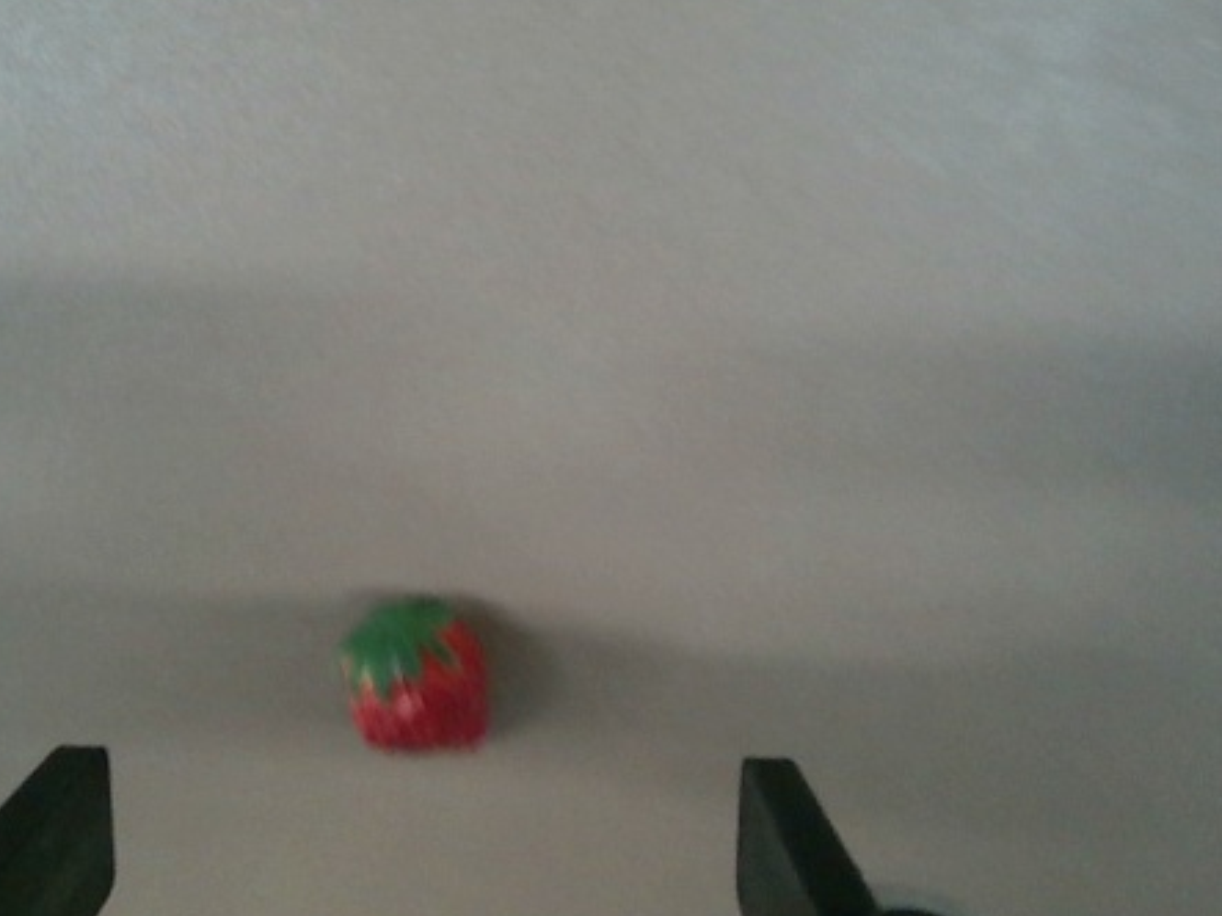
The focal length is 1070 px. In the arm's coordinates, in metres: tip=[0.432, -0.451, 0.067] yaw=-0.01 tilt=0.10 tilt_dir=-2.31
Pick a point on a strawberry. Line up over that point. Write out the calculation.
Strawberry: pixel (415, 660)
Going straight down, the gripper lands at: (461, 676)
Error right in the image ≈ -0.010 m
Error up in the image ≈ 0.003 m
Image right, in the arm's axes = (cos(yaw), sin(yaw)) = (cos(-0.01), sin(-0.01)) = (1.000, -0.010)
Image up, in the arm's axes = (-sin(yaw), cos(yaw)) = (0.010, 1.000)
Move = error right * image right + error up * image up = -0.010 * (1.000, -0.010) + 0.003 * (0.010, 1.000) = (-0.010, 0.003) m
Target = tip + move = (0.432, -0.451) + (-0.010, 0.003) = (0.422, -0.448) m
Distance to move = sqrt((-0.010)^2 + 0.003^2) = 0.010 m
Already lined up (within 0.02 m)? 0.010 < 0.02, so yes
